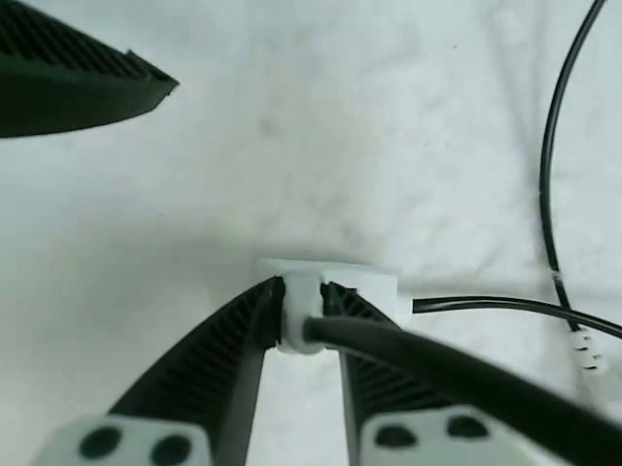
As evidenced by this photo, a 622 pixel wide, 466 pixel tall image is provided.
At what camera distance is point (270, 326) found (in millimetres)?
119

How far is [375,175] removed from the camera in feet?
0.538

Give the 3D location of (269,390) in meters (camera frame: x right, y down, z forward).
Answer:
(-0.018, 0.055, 0.152)

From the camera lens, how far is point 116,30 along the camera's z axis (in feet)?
0.479

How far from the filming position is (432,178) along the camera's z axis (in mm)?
168

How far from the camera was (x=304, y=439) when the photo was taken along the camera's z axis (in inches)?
6.05

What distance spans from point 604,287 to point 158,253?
0.171 meters

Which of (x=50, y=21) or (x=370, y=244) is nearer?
(x=50, y=21)

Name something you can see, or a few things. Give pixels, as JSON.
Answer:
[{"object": "thin black cord", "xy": [546, 184]}, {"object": "small white two-prong plug", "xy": [302, 306]}]

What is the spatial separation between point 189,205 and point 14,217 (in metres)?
0.053

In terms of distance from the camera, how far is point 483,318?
165mm

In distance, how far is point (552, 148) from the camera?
0.172 meters

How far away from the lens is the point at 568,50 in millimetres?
173

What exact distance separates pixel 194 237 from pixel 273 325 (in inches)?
1.98

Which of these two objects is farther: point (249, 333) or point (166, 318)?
point (166, 318)

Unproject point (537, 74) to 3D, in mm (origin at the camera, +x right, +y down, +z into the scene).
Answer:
(83, -62, 170)

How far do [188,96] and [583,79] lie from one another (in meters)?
0.151

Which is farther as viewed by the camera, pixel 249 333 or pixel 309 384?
pixel 309 384
